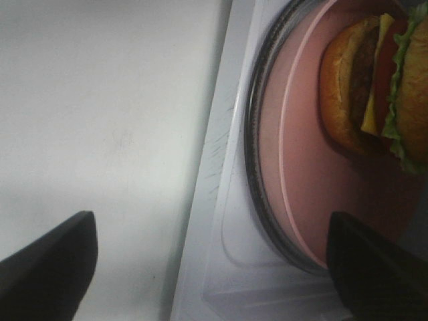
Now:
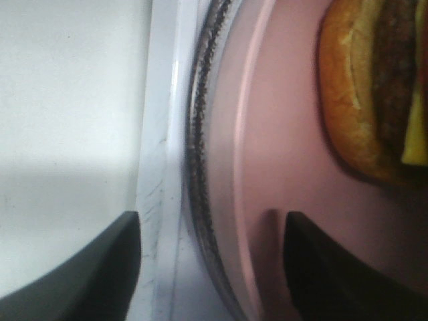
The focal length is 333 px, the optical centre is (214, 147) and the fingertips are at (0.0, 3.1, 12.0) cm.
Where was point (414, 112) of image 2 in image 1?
[369, 104]
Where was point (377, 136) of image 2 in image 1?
[349, 118]
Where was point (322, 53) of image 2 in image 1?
[322, 69]
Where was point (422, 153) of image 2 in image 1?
[373, 125]
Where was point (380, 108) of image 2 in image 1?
[352, 102]
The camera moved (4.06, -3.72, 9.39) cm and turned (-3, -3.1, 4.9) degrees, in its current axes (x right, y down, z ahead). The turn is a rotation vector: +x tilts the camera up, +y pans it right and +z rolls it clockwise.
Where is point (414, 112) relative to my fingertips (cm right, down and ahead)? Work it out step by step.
Same point in image 1: (369, 104)
Lens distortion: small
Corrected for the turn = (369, 104) rotated by (3, 3.1, -4.9) degrees = (388, 70)
Shift in y = 70 − 112 = -42 px
Pixels from centre = 70 − 147 = -77 px
Depth = (focal length × move down − pixels from centre × move ahead) / shift = (333 × (-3.72) − (-77) × 9.39) / (-42) = (-1238.76 − (-723.03)) / (-42) = -515.73 / (-42) = 12.3 cm
Right of the camera = (x − centre x) × depth / focal length = (414 − 214) × 12.3 / 333 = 7.4 cm
Down from the camera = (y − centre y) × depth / focal length = (112 − 147) × 12.3 / 333 = -1.3 cm
Offset = (right, down, depth) − fingertips = (7.4, -1.3, 12.3) − (0.0, 3.1, 12.0) = (7.4, -4.4, 0.3) cm
Between the fingers? no
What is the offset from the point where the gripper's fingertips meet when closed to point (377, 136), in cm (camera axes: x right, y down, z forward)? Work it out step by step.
Same point in image 1: (349, 118)
Lens distortion: small
Corrected for the turn = (349, 118) rotated by (3, 3.1, -4.9) degrees = (368, 87)
Shift in y = 87 − 136 = -49 px
Pixels from centre = 87 − 147 = -60 px
Depth = (focal length × move down − pixels from centre × move ahead) / shift = (333 × (-3.72) − (-60) × 9.39) / (-49) = (-1238.76 − (-563.4)) / (-49) = -675.36 / (-49) = 13.8 cm
Right of the camera = (x − centre x) × depth / focal length = (377 − 214) × 13.8 / 333 = 6.8 cm
Down from the camera = (y − centre y) × depth / focal length = (136 − 147) × 13.8 / 333 = -0.5 cm
Offset = (right, down, depth) − fingertips = (6.8, -0.5, 13.8) − (0.0, 3.1, 12.0) = (6.8, -3.6, 1.8) cm
Between the fingers? no
